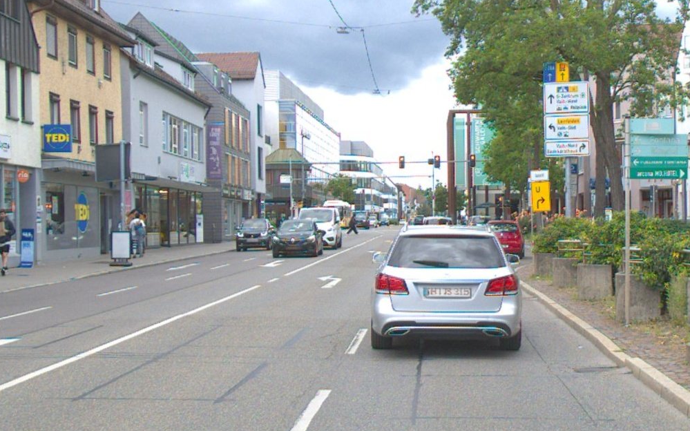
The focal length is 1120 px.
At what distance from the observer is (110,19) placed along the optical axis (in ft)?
164

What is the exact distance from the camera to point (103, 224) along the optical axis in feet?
163

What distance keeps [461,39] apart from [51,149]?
15.7 metres

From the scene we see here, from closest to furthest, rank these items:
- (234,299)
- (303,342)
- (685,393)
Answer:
(685,393), (303,342), (234,299)

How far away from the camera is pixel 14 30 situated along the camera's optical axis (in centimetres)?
3707

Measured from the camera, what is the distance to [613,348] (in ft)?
42.7

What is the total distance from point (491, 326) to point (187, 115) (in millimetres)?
52130

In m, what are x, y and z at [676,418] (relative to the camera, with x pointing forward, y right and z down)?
(8.66, 2.64, 1.54)

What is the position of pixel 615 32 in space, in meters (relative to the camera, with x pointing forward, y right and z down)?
(36.67, 9.02, -5.84)

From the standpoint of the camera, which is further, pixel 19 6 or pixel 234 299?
pixel 19 6

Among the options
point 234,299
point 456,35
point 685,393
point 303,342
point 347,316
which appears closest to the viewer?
point 685,393

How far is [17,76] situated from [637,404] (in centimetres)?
3157

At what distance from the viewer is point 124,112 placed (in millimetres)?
51193

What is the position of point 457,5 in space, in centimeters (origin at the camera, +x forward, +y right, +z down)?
(4028, 409, -727)

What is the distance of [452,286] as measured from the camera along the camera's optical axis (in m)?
12.4

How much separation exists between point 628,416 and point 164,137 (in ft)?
167

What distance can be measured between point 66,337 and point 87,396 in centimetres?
541

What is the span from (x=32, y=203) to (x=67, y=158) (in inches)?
142

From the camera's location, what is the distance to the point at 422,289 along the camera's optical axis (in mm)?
12381

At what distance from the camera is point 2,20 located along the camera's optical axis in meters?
36.0

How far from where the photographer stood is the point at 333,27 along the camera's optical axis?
4896 cm

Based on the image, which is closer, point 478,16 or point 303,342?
point 303,342
